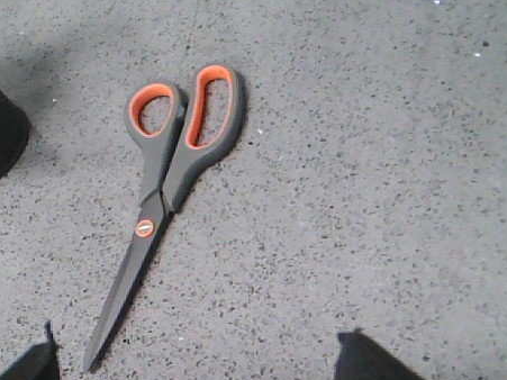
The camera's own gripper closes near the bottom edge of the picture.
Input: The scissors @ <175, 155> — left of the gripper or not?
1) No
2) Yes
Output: 2) Yes
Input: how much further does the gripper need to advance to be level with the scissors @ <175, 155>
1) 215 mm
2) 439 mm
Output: 1) 215 mm
